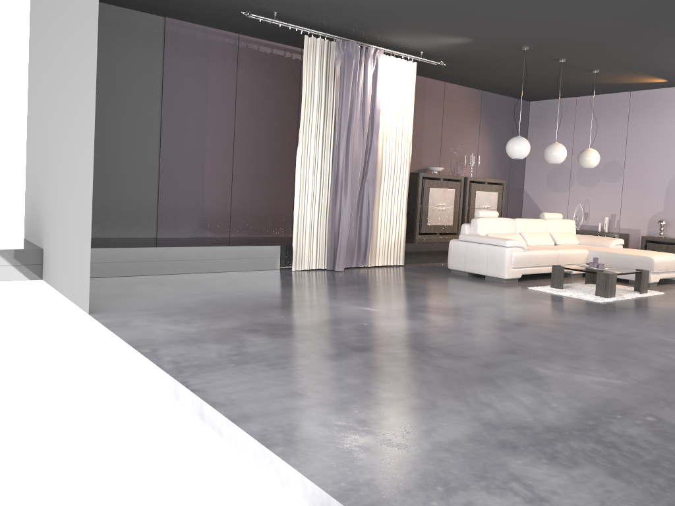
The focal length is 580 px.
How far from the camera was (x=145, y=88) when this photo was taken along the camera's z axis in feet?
23.1

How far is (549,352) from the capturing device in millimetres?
3949

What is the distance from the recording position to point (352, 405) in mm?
2758

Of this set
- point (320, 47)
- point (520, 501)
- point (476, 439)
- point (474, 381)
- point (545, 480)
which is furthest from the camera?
point (320, 47)

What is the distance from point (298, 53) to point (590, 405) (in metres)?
6.57

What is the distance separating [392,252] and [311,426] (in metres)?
5.70

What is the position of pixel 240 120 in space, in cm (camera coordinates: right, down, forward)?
(-129, -139, 783)

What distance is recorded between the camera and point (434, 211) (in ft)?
31.6

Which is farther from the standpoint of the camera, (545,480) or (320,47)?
(320,47)

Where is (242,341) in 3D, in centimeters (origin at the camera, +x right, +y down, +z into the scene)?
(-62, 76, 378)

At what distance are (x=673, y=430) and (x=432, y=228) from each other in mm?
7029

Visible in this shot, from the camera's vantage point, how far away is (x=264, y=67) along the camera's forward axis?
7.97 metres

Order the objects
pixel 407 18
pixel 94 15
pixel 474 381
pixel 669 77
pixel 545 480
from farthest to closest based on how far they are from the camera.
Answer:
pixel 669 77 → pixel 407 18 → pixel 94 15 → pixel 474 381 → pixel 545 480

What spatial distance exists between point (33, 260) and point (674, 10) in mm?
6728

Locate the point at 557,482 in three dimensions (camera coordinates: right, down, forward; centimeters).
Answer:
(79, 93, 211)

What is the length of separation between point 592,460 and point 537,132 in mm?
10038

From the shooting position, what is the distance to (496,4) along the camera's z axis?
236 inches

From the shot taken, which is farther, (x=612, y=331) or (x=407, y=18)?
(x=407, y=18)

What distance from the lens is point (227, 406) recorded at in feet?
8.70

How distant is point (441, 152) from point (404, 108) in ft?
7.81

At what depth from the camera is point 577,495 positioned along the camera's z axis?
6.64ft

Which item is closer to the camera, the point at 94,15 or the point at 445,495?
the point at 445,495

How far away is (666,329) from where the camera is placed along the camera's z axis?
4900mm
